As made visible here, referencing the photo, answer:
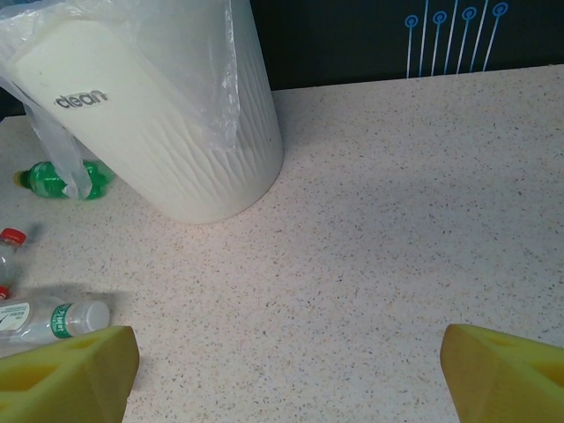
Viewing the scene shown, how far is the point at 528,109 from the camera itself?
458 millimetres

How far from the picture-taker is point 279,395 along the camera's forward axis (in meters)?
0.340

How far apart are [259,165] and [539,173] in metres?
0.336

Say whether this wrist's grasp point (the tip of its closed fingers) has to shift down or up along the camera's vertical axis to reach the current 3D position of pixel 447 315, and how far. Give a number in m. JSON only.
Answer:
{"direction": "down", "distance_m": 0.066}

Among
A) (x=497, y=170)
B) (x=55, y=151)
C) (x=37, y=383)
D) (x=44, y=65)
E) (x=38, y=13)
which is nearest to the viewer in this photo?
(x=37, y=383)

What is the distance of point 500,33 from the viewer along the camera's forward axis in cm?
47.4

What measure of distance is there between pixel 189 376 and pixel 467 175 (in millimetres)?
402

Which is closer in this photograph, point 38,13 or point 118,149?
point 38,13

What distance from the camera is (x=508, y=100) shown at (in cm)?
47.4

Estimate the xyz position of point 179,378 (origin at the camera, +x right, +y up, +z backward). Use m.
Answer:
(-0.113, -0.177, -0.372)

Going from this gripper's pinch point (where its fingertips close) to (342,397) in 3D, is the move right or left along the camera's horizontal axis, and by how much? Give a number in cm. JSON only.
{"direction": "right", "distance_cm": 5.5}

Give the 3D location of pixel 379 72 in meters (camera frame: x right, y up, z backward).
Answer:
(0.155, 0.230, -0.553)

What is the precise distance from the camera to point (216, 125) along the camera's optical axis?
1.052 feet

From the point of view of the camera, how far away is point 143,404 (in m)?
0.366

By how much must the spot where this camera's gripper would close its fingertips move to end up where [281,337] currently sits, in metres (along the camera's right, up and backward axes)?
(-0.003, -0.098, -0.278)

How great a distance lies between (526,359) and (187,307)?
393mm

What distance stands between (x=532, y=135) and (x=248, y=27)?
0.374m

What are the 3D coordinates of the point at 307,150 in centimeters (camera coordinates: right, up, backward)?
(3.5, 9.6, -51.0)

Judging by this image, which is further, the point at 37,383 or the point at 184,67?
the point at 184,67

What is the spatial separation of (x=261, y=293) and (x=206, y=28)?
0.276m

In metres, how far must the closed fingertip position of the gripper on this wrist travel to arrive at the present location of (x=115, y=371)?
0.043

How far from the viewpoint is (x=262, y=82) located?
1.300 ft

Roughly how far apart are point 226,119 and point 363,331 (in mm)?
252

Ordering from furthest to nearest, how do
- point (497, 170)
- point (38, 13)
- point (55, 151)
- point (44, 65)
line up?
point (497, 170), point (55, 151), point (44, 65), point (38, 13)

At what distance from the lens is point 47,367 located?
0.227 ft

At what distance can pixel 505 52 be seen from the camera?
0.494 metres
